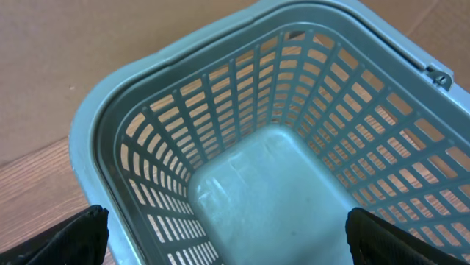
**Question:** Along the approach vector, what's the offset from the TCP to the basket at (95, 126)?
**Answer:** 8.6 centimetres

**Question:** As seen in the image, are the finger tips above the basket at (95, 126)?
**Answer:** no

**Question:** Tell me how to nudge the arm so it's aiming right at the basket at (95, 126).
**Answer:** 10.0 centimetres left; 0.3 centimetres up

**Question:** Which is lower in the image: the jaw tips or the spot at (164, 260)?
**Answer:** the spot at (164, 260)

